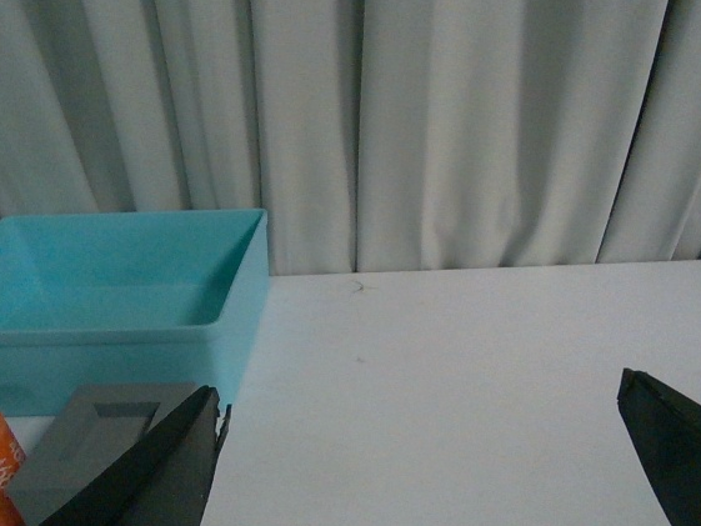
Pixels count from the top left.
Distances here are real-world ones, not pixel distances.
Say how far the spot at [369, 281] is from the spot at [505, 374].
About 22.0 centimetres.
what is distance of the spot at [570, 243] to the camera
About 65.5 centimetres.
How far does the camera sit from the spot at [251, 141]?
About 56.8 centimetres.
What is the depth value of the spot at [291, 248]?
About 64.1 centimetres.
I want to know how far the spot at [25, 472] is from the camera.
About 31.1 centimetres.
